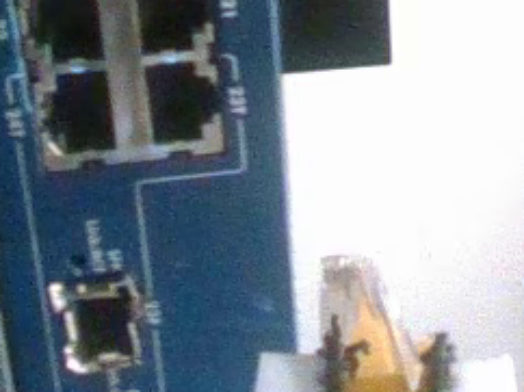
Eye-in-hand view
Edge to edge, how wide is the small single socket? 1.2 cm
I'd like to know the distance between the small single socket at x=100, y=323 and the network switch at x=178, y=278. 1.4 cm
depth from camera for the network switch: 20.0 cm
